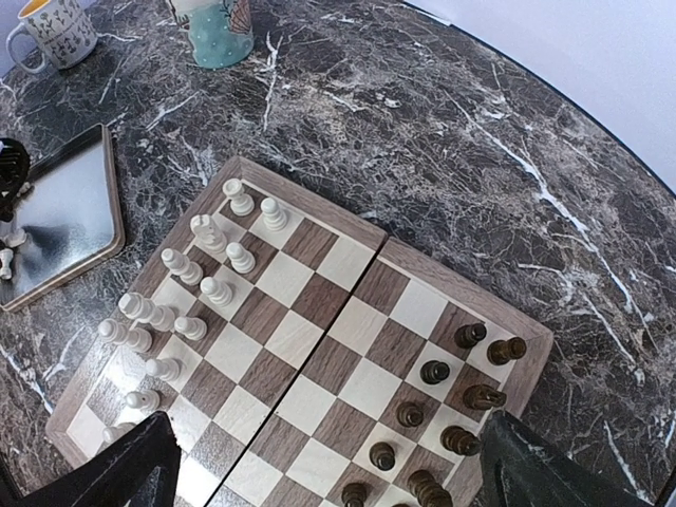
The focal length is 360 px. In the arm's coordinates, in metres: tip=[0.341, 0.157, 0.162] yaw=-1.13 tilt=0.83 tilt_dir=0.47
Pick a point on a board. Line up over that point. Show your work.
Board: at (348, 348)
Spot straight below the gripper: (336, 415)
Gap right in the image ~ 0.008 m
Gap up in the image ~ 0.043 m
Image right, in the arm's axes = (cos(yaw), sin(yaw)) = (cos(-1.13), sin(-1.13)) = (0.427, -0.904)
Image up, in the arm's axes = (-sin(yaw), cos(yaw)) = (0.904, 0.427)
Move = gap right * image right + gap up * image up = 0.008 * (0.427, -0.904) + 0.043 * (0.904, 0.427) = (0.042, 0.011) m
Target = tip + move = (0.341, 0.157) + (0.042, 0.011) = (0.383, 0.168) m
Distance to move = sqrt(0.042**2 + 0.011**2) = 0.043 m
Lined up before moving (within 0.02 m)? 0.043 >= 0.02, so no
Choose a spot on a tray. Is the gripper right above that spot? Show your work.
Tray: at (58, 210)
Spot straight below the gripper: (336, 415)
Gap right in the image ~ -0.292 m
Gap up in the image ~ 0.172 m
Image right, in the arm's axes = (cos(yaw), sin(yaw)) = (cos(-1.13), sin(-1.13)) = (0.427, -0.904)
Image up, in the arm's axes = (-sin(yaw), cos(yaw)) = (0.904, 0.427)
Move = gap right * image right + gap up * image up = -0.292 * (0.427, -0.904) + 0.172 * (0.904, 0.427) = (0.031, 0.337) m
Target = tip + move = (0.341, 0.157) + (0.031, 0.337) = (0.372, 0.494) m
Distance to move = sqrt(0.031**2 + 0.337**2) = 0.338 m
Lined up (within 0.02 m)? 0.338 >= 0.02, so no
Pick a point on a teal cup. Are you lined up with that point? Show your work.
Teal cup: at (217, 26)
Spot straight below the gripper: (336, 415)
Gap right in the image ~ -0.118 m
Gap up in the image ~ 0.344 m
Image right, in the arm's axes = (cos(yaw), sin(yaw)) = (cos(-1.13), sin(-1.13)) = (0.427, -0.904)
Image up, in the arm's axes = (-sin(yaw), cos(yaw)) = (0.904, 0.427)
Move = gap right * image right + gap up * image up = -0.118 * (0.427, -0.904) + 0.344 * (0.904, 0.427) = (0.261, 0.254) m
Target = tip + move = (0.341, 0.157) + (0.261, 0.254) = (0.602, 0.411) m
Distance to move = sqrt(0.261**2 + 0.254**2) = 0.364 m
Lined up (within 0.02 m)? 0.364 >= 0.02, so no
